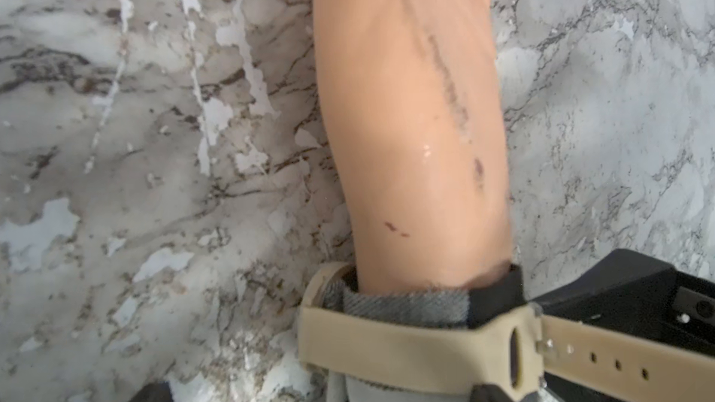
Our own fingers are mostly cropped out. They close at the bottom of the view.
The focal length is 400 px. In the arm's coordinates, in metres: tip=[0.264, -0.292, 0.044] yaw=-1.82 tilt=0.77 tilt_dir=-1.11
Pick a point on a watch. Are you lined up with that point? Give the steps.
Watch: pixel (409, 353)
Going straight down, the gripper lands at: (253, 351)
Offset right in the picture ~ 0.018 m
Offset up in the picture ~ 0.010 m
Picture right, in the arm's axes = (cos(yaw), sin(yaw)) = (cos(-1.82), sin(-1.82)) = (-0.247, -0.969)
Picture up, in the arm's axes = (-sin(yaw), cos(yaw)) = (0.969, -0.247)
Move = offset right * picture right + offset up * picture up = 0.018 * (-0.247, -0.969) + 0.010 * (0.969, -0.247) = (0.005, -0.020) m
New position = tip + move = (0.264, -0.292) + (0.005, -0.020) = (0.269, -0.312) m
Length of the move = sqrt(0.005**2 + (-0.020)**2) = 0.021 m
Lined up (within 0.02 m)? 0.021 >= 0.02, so no
